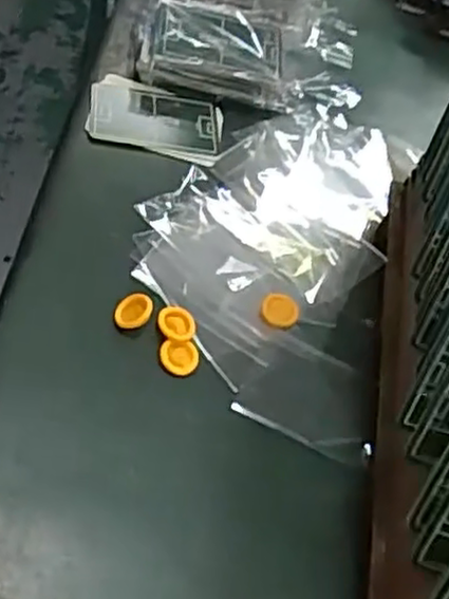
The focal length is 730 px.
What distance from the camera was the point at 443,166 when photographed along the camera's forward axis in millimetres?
384

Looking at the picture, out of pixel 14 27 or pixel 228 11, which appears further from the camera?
pixel 14 27

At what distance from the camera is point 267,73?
0.498 metres

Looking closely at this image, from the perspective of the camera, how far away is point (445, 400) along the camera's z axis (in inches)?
11.34

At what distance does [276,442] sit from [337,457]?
0.103 feet

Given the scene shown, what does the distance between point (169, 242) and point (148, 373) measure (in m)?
0.086

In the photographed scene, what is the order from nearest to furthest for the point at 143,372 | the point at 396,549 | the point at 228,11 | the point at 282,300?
the point at 396,549
the point at 143,372
the point at 282,300
the point at 228,11

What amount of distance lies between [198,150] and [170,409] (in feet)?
0.643

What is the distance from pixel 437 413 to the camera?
0.951ft

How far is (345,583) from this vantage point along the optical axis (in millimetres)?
334

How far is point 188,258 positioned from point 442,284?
0.465 ft

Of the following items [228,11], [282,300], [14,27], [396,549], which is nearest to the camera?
[396,549]

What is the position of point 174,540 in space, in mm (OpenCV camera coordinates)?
(-23, 107, 321)

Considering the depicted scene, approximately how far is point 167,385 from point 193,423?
0.90 inches

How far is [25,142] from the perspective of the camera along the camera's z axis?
1569 mm

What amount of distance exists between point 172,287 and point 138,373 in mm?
59

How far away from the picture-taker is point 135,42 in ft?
1.709

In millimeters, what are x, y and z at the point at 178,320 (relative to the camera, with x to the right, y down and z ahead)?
(-25, 11, 378)

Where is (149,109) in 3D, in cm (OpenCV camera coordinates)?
(-5.2, -12.9, 49.5)

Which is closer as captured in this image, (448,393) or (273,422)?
(448,393)

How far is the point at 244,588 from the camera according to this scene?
0.318 meters

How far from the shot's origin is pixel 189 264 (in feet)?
1.347
